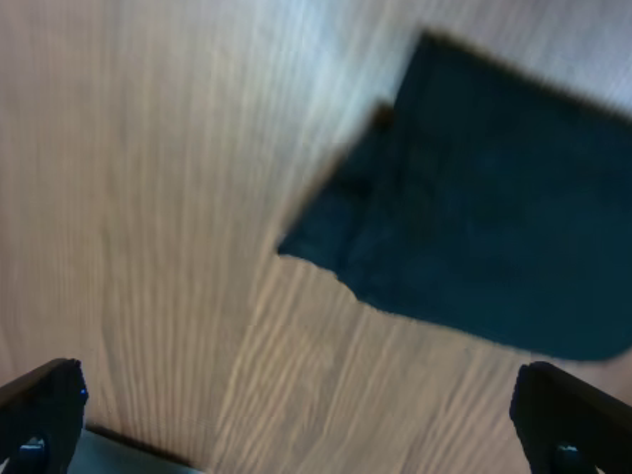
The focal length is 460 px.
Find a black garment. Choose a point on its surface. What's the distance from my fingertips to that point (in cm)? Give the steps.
Where the fingertips would meet: pixel (297, 385), depth: about 9.5 cm
Black garment: pixel (510, 219), depth: about 23.3 cm
Forward = object depth - fingertip depth = 23.3 - 9.5 = 13.8 cm
Right of the fingertips: about 10.7 cm
Down from the fingertips: about -3.3 cm
Straight-line distance = sqrt(forward^2 + right^2 + down^2) = sqrt(13.8^2 + 10.7^2 + (-3.3)^2) = 17.8 cm
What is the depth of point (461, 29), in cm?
22.4
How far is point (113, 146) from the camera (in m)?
0.302
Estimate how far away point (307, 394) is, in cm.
38.7
